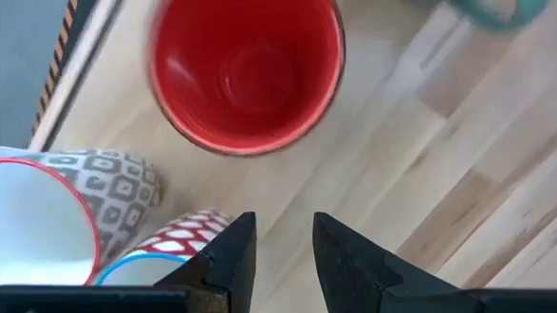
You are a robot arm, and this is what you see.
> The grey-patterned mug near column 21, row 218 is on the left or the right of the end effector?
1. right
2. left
2
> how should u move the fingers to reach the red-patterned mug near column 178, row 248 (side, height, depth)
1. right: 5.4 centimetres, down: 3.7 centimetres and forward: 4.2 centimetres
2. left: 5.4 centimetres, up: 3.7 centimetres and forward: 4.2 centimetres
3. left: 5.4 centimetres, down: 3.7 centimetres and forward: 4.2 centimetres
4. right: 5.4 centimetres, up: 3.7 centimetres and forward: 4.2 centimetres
3
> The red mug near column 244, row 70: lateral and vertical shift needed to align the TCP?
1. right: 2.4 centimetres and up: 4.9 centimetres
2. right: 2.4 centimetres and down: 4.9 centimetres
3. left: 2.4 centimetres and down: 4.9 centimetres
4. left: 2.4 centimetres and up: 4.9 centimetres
4
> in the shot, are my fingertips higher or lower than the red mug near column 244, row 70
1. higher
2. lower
2
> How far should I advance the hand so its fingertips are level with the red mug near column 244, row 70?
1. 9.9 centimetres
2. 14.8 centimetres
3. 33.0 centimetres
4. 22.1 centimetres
2
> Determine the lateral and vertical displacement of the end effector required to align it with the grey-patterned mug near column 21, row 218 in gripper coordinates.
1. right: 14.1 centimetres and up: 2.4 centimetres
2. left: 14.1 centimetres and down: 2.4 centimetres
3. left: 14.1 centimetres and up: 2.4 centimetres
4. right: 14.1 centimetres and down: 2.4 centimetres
2
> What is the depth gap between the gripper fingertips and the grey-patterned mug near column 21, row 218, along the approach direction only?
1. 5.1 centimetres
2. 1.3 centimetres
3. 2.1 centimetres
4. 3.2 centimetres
1
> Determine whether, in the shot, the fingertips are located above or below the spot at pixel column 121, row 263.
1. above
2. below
1
